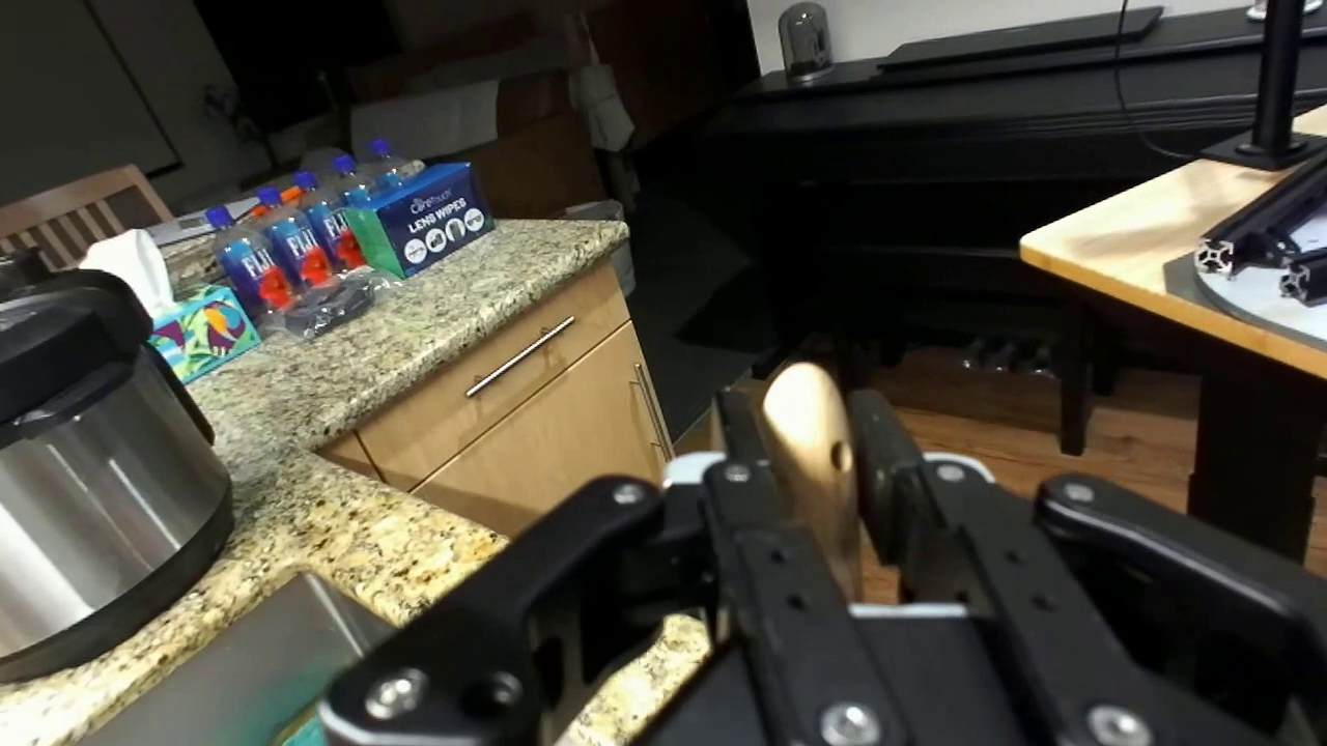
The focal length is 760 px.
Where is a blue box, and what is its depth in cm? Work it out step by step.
Position in the image: (421, 219)
Edges: (362, 250), (479, 192)
Span in the image = √((479 − 362)² + (250 − 192)²) = 131 px
Actual span ≈ 20.1 cm
Depth = focal length × actual span ÷ span in the image = 760 × 20.1 ÷ 131 = 116.6 cm
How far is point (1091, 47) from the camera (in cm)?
146.7
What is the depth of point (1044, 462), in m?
1.62
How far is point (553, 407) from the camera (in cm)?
110.3
